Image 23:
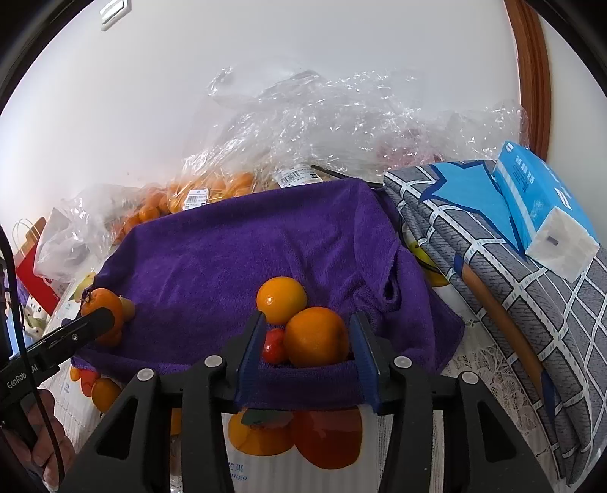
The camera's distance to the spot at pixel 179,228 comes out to 27.3 cm.
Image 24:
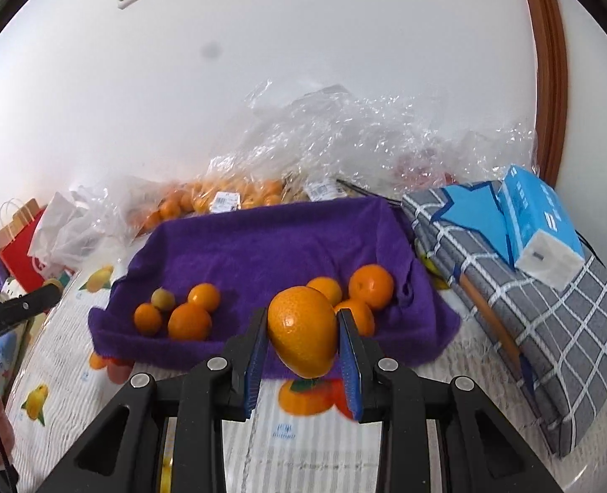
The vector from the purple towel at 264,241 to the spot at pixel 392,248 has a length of 16.5 cm.
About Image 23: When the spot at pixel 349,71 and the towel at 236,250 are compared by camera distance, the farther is the spot at pixel 349,71.
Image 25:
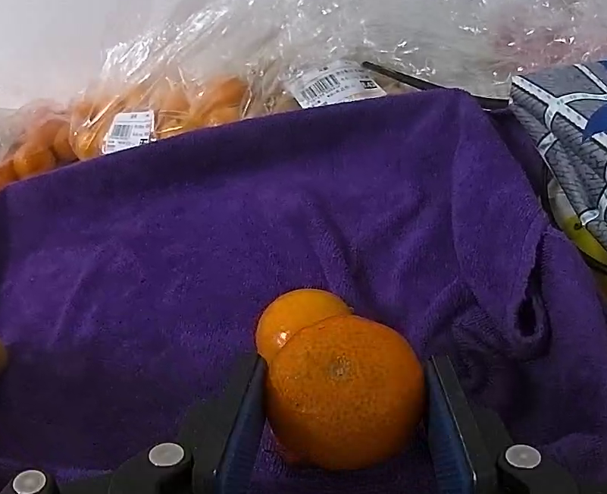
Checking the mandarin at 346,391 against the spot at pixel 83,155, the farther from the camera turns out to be the spot at pixel 83,155.
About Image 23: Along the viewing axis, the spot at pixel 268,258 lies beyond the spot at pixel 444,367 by 10.2 cm.
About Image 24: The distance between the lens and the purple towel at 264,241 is 33.6 cm.
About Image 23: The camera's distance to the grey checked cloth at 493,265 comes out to 11.4 cm.
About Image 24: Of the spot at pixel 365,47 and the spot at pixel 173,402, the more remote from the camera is the spot at pixel 365,47.
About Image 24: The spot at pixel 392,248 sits 25.1 cm from the camera.
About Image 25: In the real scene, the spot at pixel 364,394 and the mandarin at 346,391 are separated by 0.4 cm, point to point.
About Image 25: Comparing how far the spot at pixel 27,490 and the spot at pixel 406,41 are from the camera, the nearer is the spot at pixel 27,490.
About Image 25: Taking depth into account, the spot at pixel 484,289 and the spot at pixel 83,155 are 33.9 cm apart.
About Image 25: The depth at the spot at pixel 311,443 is 10.0 cm.
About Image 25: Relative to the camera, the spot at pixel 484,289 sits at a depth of 15.3 cm.
